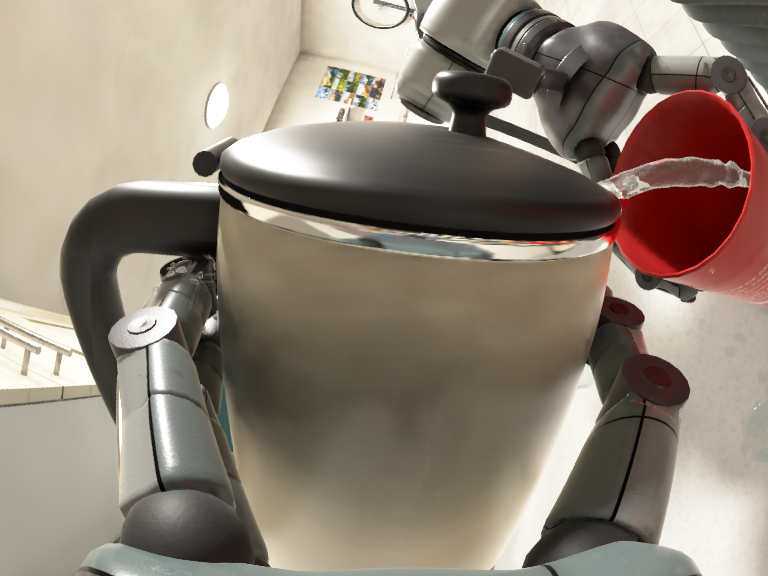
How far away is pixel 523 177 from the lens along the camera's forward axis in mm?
65

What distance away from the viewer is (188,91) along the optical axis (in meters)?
1.959

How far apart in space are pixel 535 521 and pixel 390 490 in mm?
349

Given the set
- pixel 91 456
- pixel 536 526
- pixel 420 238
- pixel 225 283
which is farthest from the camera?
pixel 91 456

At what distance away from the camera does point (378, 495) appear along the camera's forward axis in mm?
83

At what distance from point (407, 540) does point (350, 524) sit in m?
0.018

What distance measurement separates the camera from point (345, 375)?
0.070 meters

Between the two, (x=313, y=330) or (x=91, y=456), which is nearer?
(x=313, y=330)

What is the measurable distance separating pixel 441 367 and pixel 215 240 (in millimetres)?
73

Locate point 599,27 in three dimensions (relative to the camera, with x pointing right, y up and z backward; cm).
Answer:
(12.1, 14.6, -14.9)

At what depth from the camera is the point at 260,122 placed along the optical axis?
3764 mm

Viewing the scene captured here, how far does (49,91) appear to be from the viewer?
2.770 feet

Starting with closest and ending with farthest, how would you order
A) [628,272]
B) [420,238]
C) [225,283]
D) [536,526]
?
[420,238]
[225,283]
[628,272]
[536,526]

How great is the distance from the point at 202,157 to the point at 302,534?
0.388ft

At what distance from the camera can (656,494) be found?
0.045 meters

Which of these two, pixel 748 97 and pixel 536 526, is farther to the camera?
pixel 536 526

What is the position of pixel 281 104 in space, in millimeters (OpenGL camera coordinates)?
(-1252, 2240, -4077)

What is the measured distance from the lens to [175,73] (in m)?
1.715

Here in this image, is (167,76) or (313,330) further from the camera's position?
(167,76)

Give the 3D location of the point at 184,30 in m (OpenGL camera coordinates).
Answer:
(-1.158, 1.494, -1.593)

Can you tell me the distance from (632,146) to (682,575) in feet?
0.612

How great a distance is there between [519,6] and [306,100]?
15.140 feet

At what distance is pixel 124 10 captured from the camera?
1.037m
